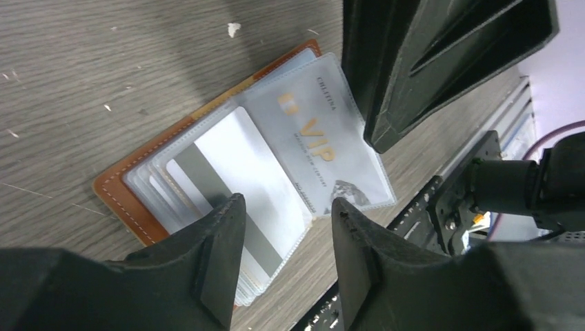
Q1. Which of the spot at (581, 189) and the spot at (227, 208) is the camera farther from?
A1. Farther: the spot at (581, 189)

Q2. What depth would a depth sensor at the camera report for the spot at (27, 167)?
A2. Somewhere near 11.8cm.

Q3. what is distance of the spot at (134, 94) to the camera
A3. Its depth is about 14.2cm.

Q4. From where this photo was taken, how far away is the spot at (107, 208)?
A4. 13.5cm or so.

